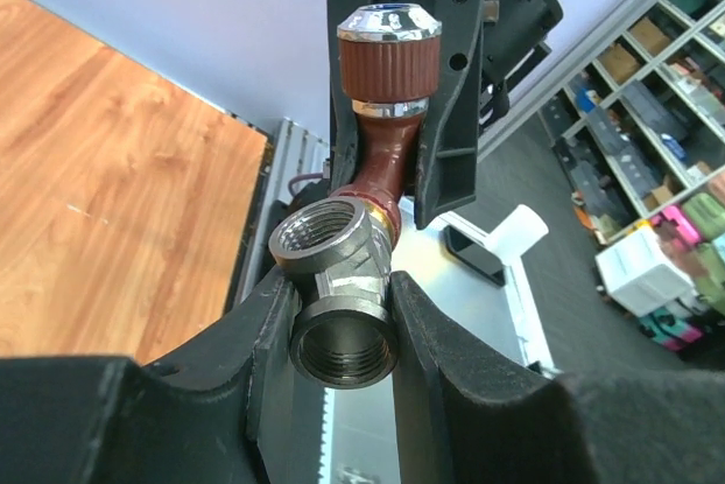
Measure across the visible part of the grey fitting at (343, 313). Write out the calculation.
Actual size ≈ 4.9 cm
Edge pixels: (321, 200), (358, 387)
Apparent size = √((358 - 321)² + (387 - 200)²) = 191 px
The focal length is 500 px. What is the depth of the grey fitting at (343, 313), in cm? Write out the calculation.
Distance = focal length · actual size / apparent size = 500 · 4.9 / 191 = 12.8 cm
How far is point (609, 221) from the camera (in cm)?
415.6
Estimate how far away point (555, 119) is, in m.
5.491
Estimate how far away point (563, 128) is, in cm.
532.0
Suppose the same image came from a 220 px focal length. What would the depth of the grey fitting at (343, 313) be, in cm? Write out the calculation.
Distance = focal length · actual size / apparent size = 220 · 4.9 / 191 = 5.6 cm
